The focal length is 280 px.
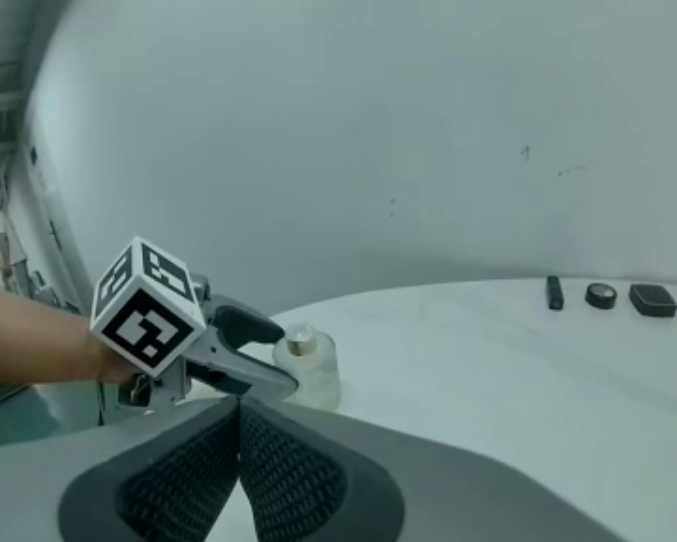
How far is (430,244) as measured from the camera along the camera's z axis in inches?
23.25

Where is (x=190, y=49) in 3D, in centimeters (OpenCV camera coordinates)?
(-36.3, -62.3, 58.5)

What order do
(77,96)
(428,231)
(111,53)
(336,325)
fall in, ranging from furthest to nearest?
1. (77,96)
2. (111,53)
3. (428,231)
4. (336,325)

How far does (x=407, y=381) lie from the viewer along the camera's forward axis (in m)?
0.341

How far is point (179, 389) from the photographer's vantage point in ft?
0.713

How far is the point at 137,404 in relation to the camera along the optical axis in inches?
8.50

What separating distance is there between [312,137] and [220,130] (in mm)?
279

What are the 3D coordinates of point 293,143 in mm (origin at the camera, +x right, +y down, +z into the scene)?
(-91, -291, 611)

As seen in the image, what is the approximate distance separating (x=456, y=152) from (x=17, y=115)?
347.4cm

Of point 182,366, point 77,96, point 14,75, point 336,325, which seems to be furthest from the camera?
point 14,75

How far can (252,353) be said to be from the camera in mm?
421

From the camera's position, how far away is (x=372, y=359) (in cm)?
38.8

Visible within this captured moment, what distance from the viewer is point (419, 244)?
1.969 ft

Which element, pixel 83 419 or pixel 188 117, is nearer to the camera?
pixel 188 117

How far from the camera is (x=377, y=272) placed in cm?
66.2

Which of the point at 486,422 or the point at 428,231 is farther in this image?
the point at 428,231

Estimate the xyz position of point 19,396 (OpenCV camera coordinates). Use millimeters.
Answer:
(-2142, 957, 1072)

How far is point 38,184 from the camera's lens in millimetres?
1579

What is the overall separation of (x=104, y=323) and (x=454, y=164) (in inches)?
22.47

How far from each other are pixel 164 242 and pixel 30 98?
1970mm

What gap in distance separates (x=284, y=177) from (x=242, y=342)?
458 millimetres

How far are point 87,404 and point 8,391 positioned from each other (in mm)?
864

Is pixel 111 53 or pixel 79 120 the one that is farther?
pixel 79 120
